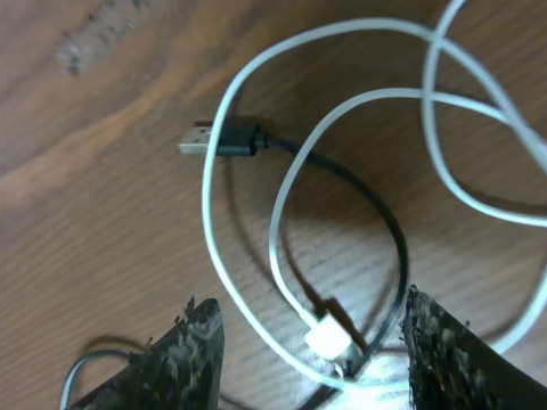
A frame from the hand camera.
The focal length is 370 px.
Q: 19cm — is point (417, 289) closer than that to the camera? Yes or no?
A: yes
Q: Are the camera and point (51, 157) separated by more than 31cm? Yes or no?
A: no
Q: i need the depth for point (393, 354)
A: 13.9cm
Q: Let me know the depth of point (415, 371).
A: 9.1cm
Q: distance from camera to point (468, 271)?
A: 12.8cm
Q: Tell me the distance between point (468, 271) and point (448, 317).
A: 6.2cm
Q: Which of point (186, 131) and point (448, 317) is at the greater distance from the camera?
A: point (186, 131)
